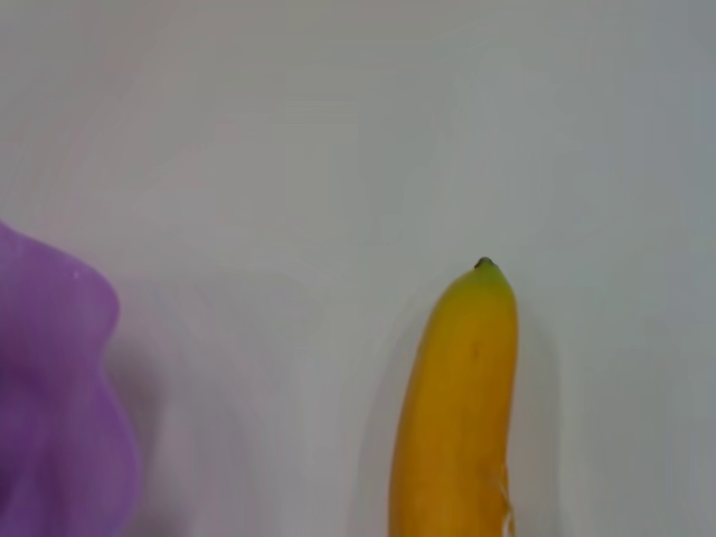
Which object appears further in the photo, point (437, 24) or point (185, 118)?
point (437, 24)

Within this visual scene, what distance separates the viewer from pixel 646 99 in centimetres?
40.9

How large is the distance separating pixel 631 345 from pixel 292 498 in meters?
0.155

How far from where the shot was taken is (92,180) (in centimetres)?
36.2

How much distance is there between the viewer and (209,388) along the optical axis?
0.906ft

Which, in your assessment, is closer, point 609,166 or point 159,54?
point 609,166

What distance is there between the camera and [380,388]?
275 millimetres

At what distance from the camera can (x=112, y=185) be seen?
1.179 feet

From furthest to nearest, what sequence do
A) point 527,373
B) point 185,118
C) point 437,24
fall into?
point 437,24, point 185,118, point 527,373

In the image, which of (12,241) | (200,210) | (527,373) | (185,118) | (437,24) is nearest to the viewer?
(12,241)

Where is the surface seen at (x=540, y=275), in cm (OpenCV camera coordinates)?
(8.2, 0.3, 31.6)

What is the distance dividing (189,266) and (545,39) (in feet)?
0.937

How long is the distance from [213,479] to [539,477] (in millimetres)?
120

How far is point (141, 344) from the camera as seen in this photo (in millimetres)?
291

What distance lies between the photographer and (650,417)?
26.7 centimetres

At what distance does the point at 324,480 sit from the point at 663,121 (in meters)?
0.287

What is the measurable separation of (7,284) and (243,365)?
0.093 meters

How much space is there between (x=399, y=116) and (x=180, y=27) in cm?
17.6

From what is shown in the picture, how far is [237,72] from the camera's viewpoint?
42.9cm

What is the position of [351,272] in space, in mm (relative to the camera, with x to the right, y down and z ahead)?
(-6, 1, 318)

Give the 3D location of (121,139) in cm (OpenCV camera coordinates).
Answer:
(-13.8, -7.4, 38.5)

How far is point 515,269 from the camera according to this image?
0.318 m

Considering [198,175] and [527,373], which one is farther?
[198,175]
